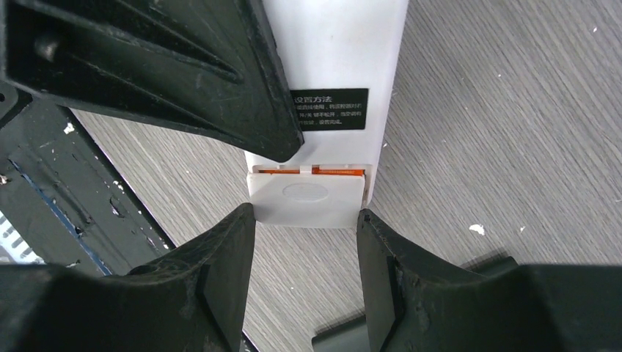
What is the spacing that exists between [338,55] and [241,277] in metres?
0.080

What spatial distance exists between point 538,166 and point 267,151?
178 mm

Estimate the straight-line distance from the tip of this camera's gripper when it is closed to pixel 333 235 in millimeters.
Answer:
80

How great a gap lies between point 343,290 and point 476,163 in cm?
12.7

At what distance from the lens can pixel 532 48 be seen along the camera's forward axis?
184mm

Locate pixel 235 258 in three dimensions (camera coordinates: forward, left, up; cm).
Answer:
(10.1, 2.5, -2.6)

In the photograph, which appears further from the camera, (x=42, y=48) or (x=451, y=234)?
(x=451, y=234)

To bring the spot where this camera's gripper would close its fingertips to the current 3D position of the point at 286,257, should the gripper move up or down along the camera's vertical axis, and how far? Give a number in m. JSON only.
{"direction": "down", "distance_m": 0.042}

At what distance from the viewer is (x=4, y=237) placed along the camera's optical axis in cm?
26.3

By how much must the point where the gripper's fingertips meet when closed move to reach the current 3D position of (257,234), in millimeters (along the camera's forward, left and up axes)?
(83, 37, -25)

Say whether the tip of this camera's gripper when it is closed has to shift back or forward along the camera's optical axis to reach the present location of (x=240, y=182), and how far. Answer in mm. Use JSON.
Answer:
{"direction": "forward", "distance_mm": 77}

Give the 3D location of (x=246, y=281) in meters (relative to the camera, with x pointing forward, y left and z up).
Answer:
(0.123, 0.026, -0.041)

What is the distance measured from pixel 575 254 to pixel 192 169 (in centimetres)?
26.5

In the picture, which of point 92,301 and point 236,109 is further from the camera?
point 236,109

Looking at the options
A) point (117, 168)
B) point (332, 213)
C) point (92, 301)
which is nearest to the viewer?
point (92, 301)

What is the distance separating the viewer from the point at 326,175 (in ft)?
0.428

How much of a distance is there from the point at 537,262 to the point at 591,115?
99 mm

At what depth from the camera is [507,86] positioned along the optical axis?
189 mm

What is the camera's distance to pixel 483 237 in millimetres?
209

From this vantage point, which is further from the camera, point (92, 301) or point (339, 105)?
point (339, 105)

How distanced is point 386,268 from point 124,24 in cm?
8.7

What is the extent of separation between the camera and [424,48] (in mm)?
192

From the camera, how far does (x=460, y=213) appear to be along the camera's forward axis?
0.208 metres

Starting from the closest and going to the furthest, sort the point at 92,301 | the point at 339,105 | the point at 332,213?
1. the point at 92,301
2. the point at 339,105
3. the point at 332,213

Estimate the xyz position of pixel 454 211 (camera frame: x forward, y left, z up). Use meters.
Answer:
(0.209, -0.093, -0.023)

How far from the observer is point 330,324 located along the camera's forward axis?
239 mm

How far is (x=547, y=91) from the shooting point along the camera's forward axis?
18.7 centimetres
